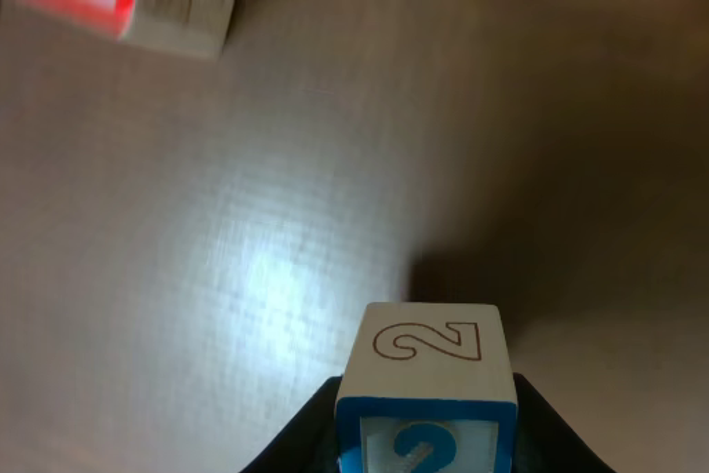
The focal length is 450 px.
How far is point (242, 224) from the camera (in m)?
0.11
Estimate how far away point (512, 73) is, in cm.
9.7
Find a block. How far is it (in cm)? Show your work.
Pixel: (426, 399)
Opposite edges: (337, 399), (515, 399)
Size in pixels = 515 - 337 = 178 px
Physical size ≈ 2.9 cm
Depth = focal length · physical size / size in pixels = 450 · 2.9 / 178 = 7.3 cm
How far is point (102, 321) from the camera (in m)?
0.13
